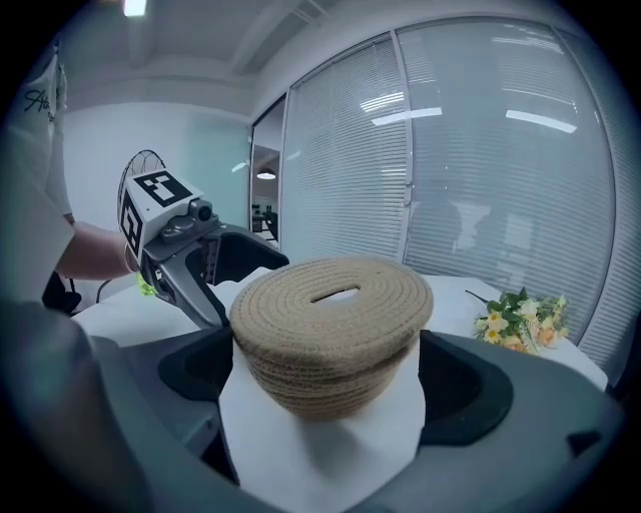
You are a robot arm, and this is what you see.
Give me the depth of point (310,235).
116.1 cm
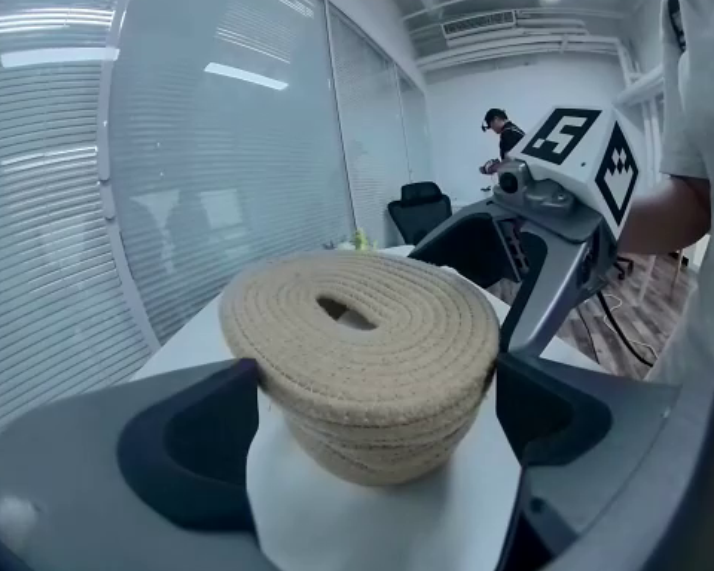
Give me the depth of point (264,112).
71.1 cm
